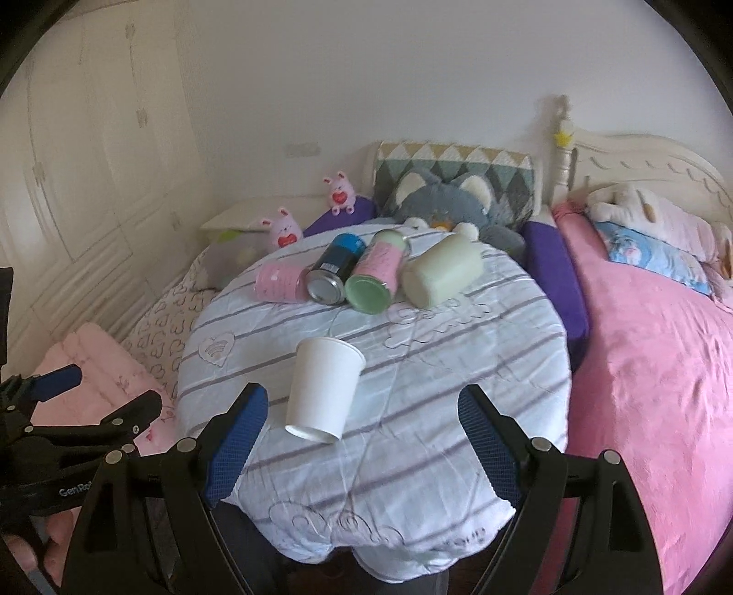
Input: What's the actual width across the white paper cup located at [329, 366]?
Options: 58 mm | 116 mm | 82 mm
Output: 58 mm
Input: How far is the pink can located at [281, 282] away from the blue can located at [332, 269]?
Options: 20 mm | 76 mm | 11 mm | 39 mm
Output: 76 mm
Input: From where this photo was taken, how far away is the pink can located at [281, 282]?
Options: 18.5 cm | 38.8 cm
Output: 38.8 cm
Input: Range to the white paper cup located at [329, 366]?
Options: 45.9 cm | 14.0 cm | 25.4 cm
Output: 25.4 cm
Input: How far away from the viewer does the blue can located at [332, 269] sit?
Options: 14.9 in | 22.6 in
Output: 14.9 in
